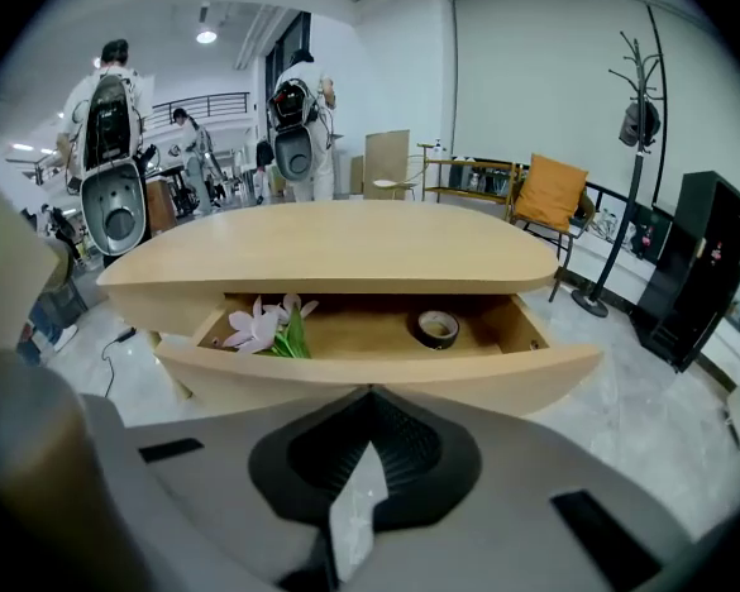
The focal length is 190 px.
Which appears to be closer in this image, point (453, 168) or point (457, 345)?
point (457, 345)

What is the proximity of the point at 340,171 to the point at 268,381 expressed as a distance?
2804mm

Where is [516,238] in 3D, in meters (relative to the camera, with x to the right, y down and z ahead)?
(0.259, -0.100, 0.281)

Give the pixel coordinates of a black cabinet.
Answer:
[702, 278]

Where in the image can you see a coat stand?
[639,114]

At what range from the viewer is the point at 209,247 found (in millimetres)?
247

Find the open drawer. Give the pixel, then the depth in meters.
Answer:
(380, 375), 0.109 meters

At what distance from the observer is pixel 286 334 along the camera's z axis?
19.7 centimetres

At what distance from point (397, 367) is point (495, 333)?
0.616 feet

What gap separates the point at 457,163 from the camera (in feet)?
3.547

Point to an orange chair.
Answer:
(550, 190)

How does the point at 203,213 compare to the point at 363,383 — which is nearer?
the point at 363,383

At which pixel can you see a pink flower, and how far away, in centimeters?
(263,326), 18.3 centimeters

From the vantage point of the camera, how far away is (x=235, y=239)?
269 millimetres

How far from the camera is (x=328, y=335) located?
0.780 ft

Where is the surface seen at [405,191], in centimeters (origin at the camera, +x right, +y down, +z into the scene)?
(35.9, -105.5, 177.3)

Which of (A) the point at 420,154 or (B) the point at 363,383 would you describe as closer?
(B) the point at 363,383

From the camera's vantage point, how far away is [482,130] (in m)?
1.195

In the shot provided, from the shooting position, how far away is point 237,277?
0.527 feet

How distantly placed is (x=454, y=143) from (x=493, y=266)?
1.993 m

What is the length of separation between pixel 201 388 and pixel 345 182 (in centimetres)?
274.1

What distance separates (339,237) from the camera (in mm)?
254
